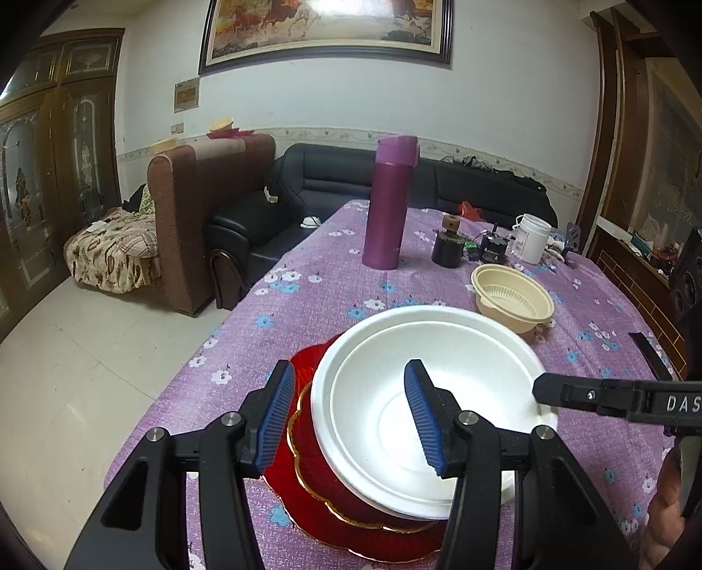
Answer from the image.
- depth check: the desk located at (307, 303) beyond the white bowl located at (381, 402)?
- Yes.
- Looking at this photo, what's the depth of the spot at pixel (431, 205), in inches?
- Around 57.8 inches.
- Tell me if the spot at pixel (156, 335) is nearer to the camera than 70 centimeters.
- No.
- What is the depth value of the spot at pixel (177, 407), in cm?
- Around 19.9 centimeters.
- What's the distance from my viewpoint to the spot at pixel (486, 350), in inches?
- Around 7.0 inches.
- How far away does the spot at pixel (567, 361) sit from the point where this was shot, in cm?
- Around 30.1 centimeters.
